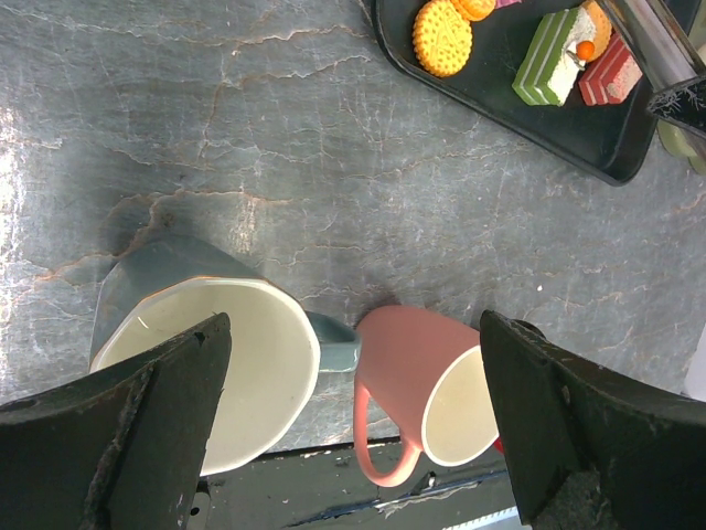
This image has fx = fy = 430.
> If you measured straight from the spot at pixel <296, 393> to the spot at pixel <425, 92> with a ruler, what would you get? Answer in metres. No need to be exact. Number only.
0.23
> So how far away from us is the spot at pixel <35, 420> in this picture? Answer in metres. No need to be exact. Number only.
0.06
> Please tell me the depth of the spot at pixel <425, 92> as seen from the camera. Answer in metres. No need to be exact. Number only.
0.31
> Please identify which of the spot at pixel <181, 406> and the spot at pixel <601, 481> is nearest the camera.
spot at pixel <601, 481>
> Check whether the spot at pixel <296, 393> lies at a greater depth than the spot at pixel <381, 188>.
No
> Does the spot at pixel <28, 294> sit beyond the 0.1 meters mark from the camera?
Yes
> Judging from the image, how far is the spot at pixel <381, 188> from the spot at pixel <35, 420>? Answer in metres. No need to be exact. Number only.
0.27
